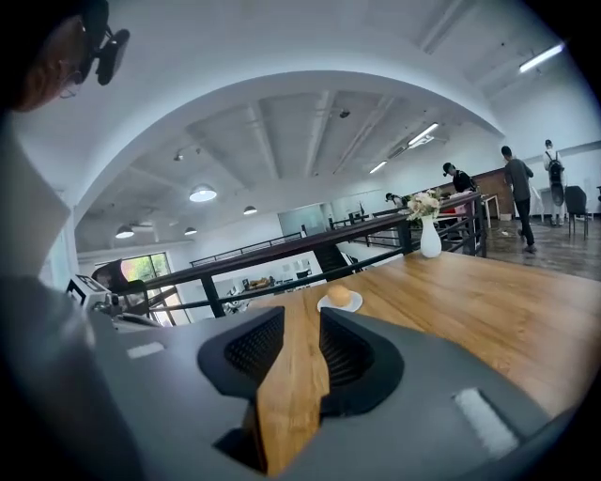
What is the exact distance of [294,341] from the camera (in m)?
0.334

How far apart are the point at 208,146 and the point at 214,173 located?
52.77 inches

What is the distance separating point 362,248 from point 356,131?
374.3 cm

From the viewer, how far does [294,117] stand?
2.877 meters

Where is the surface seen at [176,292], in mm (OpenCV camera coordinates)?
(-5896, 2597, 5100)

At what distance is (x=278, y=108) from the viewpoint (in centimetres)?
250.6

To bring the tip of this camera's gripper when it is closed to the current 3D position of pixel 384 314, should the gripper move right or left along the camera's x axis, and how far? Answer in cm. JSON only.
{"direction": "right", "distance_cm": 24.3}

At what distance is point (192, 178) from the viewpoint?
3684 millimetres

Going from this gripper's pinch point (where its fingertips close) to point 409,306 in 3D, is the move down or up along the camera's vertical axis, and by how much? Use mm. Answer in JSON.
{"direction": "down", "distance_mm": 147}

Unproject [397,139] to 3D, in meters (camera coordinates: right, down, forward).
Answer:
(3.419, -3.493, 3.883)

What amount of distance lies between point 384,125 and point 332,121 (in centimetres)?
162.7

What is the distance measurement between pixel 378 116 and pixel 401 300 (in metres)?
4.516

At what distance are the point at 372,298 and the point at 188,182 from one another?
562.7 centimetres

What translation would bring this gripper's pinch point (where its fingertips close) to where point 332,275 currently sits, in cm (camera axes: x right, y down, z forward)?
(18.8, 17.0, 69.1)

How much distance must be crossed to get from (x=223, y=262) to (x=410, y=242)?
3.881ft

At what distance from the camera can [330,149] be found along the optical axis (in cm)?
470.2

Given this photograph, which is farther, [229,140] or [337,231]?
[229,140]

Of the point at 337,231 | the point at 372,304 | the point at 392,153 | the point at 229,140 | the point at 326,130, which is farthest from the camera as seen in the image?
the point at 392,153

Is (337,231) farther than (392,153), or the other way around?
(392,153)

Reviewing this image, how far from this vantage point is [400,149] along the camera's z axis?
12.798 feet

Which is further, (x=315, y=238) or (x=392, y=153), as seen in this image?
(x=392, y=153)

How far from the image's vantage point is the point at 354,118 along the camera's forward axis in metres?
3.050

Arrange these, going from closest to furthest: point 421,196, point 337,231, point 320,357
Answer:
1. point 320,357
2. point 421,196
3. point 337,231

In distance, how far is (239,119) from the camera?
2484 mm

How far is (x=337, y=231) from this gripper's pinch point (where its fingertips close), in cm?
71.0

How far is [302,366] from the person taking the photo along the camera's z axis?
0.246m

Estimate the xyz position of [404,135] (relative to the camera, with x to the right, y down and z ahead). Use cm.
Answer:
(353.6, -351.1, 362.3)
